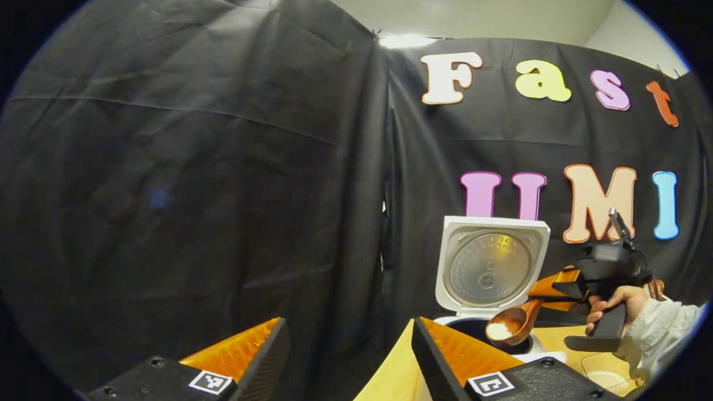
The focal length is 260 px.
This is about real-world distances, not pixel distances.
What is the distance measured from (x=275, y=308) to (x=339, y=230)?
1.152 feet

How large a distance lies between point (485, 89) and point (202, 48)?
1.02m

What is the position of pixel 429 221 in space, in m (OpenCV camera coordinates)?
(0.292, 0.094, 0.967)

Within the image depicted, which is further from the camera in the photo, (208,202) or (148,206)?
(208,202)

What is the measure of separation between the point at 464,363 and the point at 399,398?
516mm

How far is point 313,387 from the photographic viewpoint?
68.4cm

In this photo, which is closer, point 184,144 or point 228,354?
point 228,354

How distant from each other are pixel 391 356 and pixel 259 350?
638 millimetres

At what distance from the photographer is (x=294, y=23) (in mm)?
545

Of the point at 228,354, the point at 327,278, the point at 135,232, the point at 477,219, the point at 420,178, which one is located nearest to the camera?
the point at 228,354

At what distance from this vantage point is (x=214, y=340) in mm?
402

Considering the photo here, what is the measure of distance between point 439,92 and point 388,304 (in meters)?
1.09

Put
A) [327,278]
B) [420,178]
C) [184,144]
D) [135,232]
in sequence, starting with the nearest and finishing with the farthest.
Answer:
[135,232], [184,144], [327,278], [420,178]

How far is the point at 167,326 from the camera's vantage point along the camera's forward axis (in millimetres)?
319

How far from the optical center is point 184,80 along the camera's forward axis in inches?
13.34

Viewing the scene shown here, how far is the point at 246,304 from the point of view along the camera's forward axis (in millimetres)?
493

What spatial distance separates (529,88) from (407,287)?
1.09m

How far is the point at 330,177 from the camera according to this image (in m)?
0.74

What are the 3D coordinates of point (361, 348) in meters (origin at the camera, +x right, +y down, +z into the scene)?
(0.024, 0.744, 0.938)

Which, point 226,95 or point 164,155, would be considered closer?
point 164,155

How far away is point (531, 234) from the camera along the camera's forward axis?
17.50 inches

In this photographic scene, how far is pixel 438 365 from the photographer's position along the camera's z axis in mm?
82

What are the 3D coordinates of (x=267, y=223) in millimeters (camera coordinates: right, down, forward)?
(-204, 58, 549)
